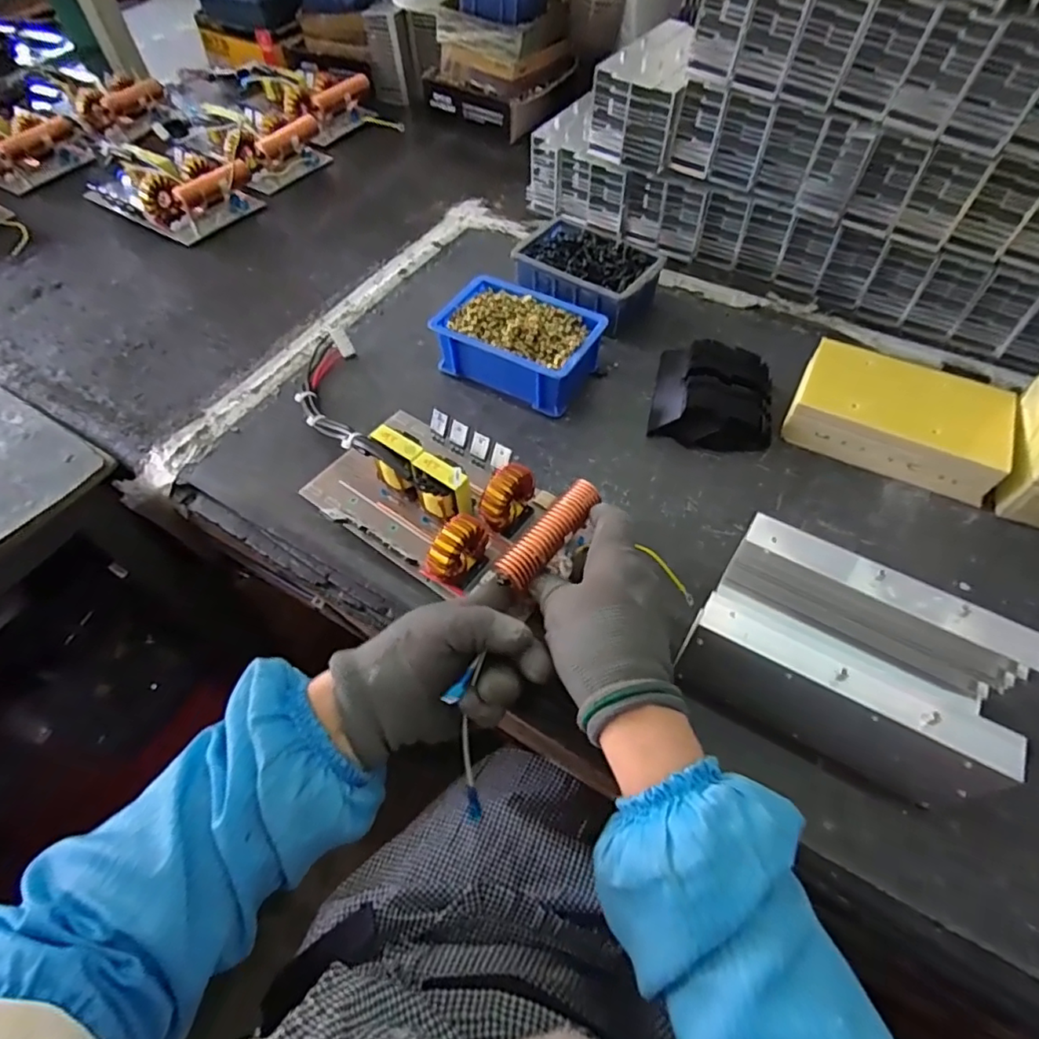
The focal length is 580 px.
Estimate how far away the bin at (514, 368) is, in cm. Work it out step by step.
Edges: (435, 314), (593, 372)
Real size ~ 16.6 cm
Size in pixels = sqrt((593 - 435)**2 + (372 - 314)**2) = 168 px
Depth = focal length * real size / size in pixels = 580 * 16.6 / 168 = 57.3 cm
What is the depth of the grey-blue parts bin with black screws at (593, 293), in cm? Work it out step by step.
Edges: (513, 250), (652, 303)
Real size ~ 16.4 cm
Size in pixels = sqrt((652 - 513)**2 + (303 - 250)**2) = 149 px
Depth = focal length * real size / size in pixels = 580 * 16.4 / 149 = 63.8 cm
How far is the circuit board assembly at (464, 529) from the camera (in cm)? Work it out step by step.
Edges: (309, 483), (571, 578)
Real size ~ 22.2 cm
Size in pixels = sqrt((571 - 309)**2 + (578 - 483)**2) = 279 px
Depth = focal length * real size / size in pixels = 580 * 22.2 / 279 = 46.2 cm
